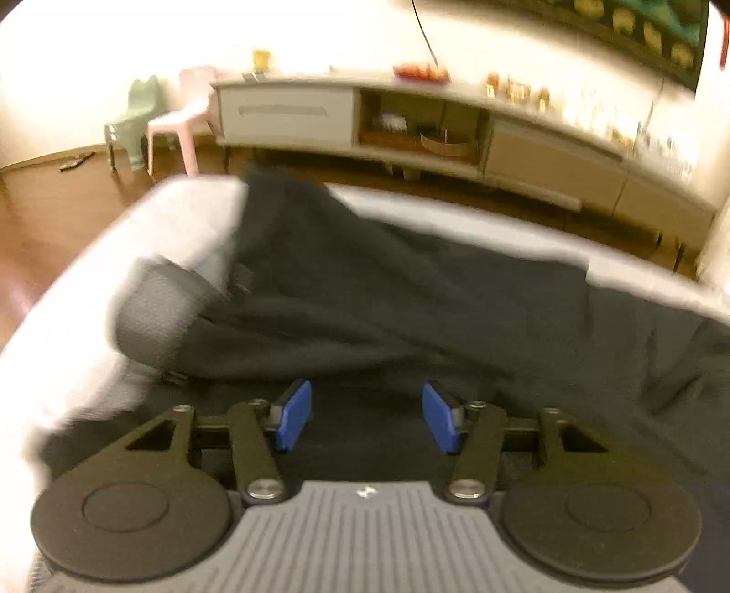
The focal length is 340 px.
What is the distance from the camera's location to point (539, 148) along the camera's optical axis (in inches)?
38.61

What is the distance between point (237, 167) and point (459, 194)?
39.74 inches

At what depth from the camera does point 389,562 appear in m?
0.045

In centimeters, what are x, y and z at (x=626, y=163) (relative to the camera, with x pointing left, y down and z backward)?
(-97.6, -56.5, -90.9)

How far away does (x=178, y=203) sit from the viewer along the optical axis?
1.081 ft

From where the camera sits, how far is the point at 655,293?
0.280 metres

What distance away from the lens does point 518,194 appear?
1374mm

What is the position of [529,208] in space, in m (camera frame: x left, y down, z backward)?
(-0.699, -0.448, -1.292)

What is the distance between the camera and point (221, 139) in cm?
129.5

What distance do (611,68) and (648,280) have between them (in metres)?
1.389

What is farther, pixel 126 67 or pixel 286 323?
pixel 126 67

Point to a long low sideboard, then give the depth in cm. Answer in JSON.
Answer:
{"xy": [456, 132], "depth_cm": 126.1}

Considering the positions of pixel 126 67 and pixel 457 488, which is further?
pixel 126 67

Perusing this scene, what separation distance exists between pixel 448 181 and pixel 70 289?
143.2 centimetres

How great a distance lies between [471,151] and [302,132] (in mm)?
663

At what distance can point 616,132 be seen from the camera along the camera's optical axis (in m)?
1.028

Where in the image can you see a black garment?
(388, 292)

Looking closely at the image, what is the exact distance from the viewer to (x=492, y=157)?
3.463ft
